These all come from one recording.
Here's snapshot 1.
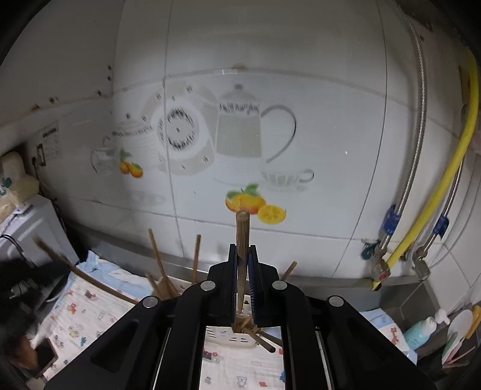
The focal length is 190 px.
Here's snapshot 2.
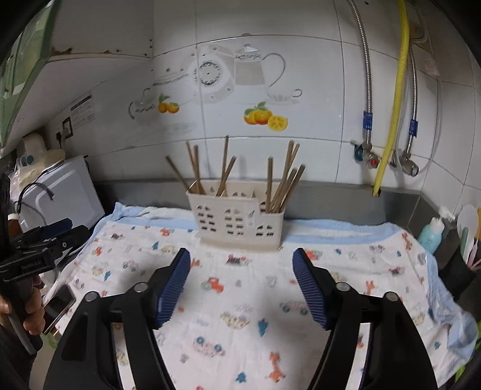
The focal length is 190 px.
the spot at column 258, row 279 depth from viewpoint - 13.5 inches
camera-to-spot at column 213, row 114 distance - 15.6 inches
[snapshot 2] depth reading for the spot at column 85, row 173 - 17.9 inches
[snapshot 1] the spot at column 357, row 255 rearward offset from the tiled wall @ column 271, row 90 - 3.8 inches
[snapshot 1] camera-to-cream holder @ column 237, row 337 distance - 10.5 inches
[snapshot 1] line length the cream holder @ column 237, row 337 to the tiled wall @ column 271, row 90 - 15.5 inches
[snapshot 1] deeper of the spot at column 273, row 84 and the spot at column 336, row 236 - The spot at column 336, row 236
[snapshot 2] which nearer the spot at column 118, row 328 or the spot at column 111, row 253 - The spot at column 118, row 328
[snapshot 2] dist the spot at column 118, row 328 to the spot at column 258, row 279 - 11.9 inches
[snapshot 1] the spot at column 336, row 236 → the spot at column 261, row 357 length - 11.4 inches
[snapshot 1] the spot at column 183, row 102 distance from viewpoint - 9.2 inches
